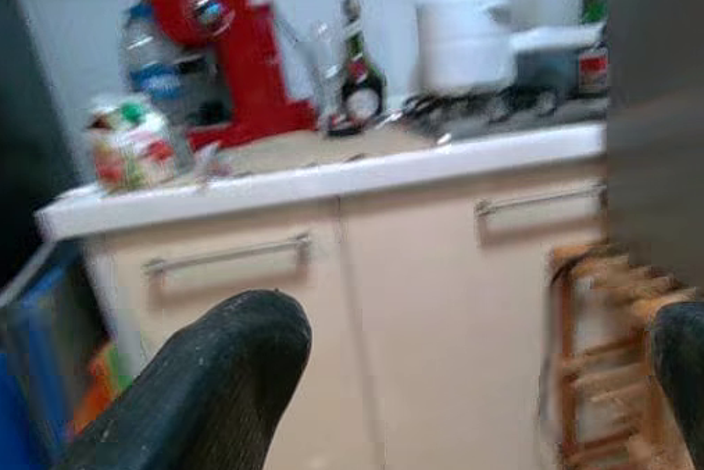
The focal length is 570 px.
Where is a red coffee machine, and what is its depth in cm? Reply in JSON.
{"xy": [213, 47], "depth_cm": 89.0}
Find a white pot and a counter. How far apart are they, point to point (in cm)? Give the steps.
White pot: at (463, 34), depth ≈ 94.6 cm
Counter: at (332, 173), depth ≈ 69.1 cm
Offset across the image ≈ 32.2 cm
Depth offset = 94.6 − 69.1 = 25.5 cm
Straight-line distance = √(offset across the image² + depth offset²) = √(32.2² + 25.5²) = 41.1 cm
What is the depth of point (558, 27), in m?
1.012
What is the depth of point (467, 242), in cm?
76.6
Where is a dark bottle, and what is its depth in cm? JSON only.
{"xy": [352, 71], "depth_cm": 103.0}
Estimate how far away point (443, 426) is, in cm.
85.6
